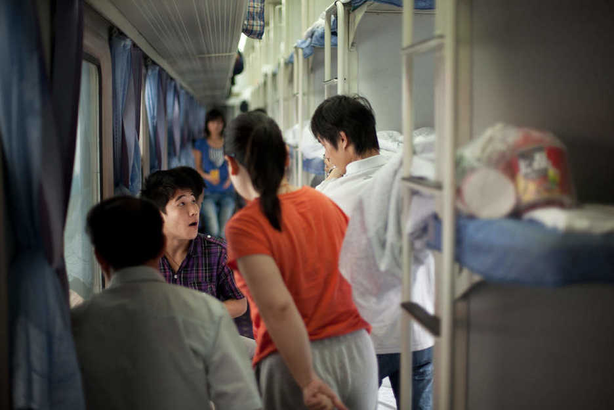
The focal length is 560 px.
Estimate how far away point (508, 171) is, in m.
1.52
